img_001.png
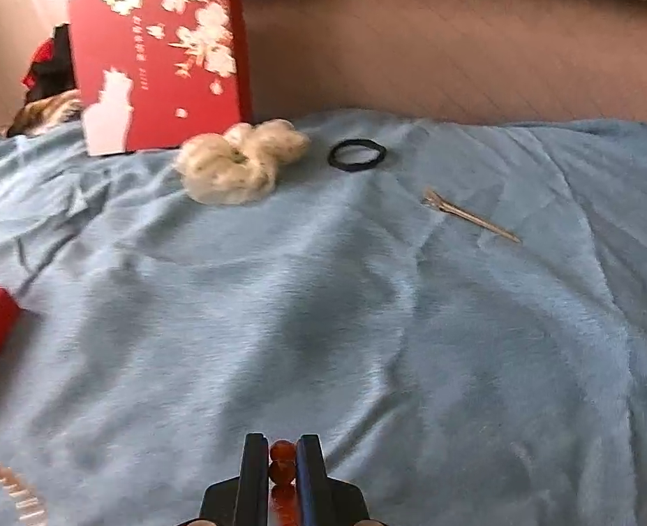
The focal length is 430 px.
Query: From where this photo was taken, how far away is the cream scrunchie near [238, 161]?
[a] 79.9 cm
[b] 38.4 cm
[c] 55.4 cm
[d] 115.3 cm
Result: [b] 38.4 cm
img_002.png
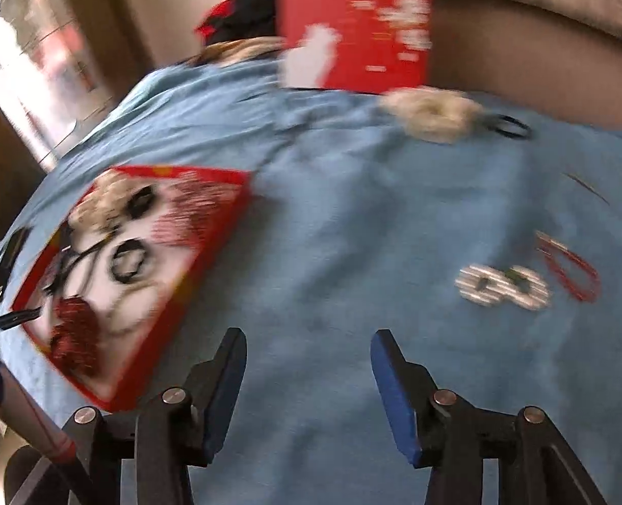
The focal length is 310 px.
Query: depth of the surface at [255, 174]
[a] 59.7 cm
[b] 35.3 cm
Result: [b] 35.3 cm
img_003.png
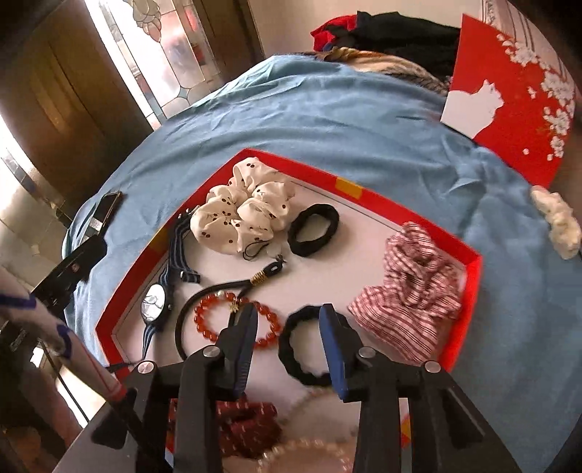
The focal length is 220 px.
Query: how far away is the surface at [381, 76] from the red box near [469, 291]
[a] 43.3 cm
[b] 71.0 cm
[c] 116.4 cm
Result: [a] 43.3 cm
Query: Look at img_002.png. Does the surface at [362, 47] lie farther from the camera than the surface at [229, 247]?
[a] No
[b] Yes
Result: [b] Yes
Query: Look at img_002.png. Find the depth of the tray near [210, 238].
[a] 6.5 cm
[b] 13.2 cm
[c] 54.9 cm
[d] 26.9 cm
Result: [d] 26.9 cm
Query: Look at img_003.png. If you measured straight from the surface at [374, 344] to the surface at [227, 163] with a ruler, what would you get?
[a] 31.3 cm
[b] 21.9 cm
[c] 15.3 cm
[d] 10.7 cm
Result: [b] 21.9 cm
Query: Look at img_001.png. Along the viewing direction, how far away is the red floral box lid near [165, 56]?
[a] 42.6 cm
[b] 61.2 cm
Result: [a] 42.6 cm
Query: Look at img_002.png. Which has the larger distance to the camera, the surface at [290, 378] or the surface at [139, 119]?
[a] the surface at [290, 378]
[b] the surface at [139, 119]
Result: [b] the surface at [139, 119]
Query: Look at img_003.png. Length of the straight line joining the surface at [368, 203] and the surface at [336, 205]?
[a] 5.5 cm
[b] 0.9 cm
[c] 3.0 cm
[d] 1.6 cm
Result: [c] 3.0 cm
